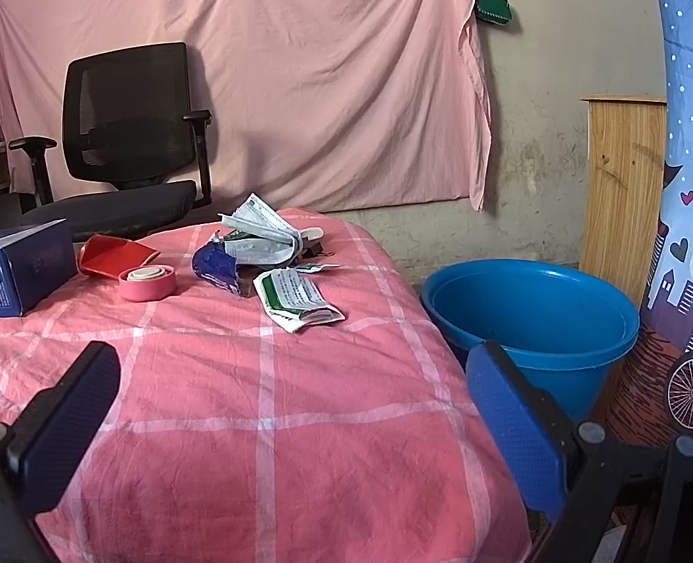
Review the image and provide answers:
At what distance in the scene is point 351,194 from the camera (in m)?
1.406

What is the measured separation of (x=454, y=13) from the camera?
1183mm

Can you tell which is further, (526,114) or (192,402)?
(526,114)

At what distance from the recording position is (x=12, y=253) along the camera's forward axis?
0.992 feet

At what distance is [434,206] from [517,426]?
1.488 m

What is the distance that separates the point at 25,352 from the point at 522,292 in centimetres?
59.0

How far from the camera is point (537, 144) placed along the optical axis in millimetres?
1476

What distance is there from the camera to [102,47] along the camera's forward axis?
106.0cm

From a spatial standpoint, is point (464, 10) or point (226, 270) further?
point (464, 10)

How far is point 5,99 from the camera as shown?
3.314ft

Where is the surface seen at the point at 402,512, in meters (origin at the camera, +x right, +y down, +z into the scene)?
(0.031, 0.113, 0.173)

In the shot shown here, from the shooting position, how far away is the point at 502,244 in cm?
161.1

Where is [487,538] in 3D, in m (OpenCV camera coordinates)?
(0.075, 0.130, 0.165)

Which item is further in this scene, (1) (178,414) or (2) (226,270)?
(2) (226,270)

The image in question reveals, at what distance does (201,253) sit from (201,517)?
0.956ft

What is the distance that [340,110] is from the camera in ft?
4.193

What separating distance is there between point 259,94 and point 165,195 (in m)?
0.528

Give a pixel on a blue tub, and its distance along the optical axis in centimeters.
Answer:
[532,326], 53.3 centimeters
